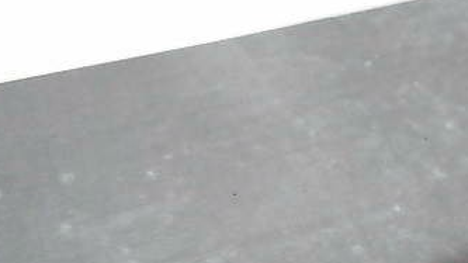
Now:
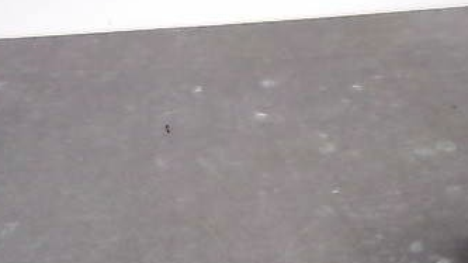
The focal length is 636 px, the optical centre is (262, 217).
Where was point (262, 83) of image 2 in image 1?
[61, 178]
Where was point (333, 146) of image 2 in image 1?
out of view
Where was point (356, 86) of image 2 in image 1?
[150, 173]
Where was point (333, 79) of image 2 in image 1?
[128, 164]
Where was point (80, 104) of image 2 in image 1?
out of view
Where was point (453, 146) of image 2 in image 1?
[235, 250]
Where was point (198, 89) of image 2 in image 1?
out of view
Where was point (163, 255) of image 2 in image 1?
out of view
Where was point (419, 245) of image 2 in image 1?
out of view
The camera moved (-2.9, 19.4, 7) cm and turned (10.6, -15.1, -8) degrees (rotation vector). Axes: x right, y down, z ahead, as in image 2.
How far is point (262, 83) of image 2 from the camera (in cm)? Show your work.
Match in image 1: (61, 178)
Lens distortion: small
With the camera's turn undone = (61, 178) rotated by (-10.6, 15.1, 8) degrees = (233, 280)
Shift in y = 280 - 83 = 197 px
Pixels from centre = 280 - 217 = 63 px
Depth = (focal length * move down - pixels from centre * move ahead) / shift = (636 * 19.4 - 63 * 7) / 197 = (12338.4 - 441) / 197 = 11897.4 / 197 = 60.4 cm
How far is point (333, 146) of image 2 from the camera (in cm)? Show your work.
Match in image 1: out of view, so can't triangulate
Depth by eye: about 48.5 cm
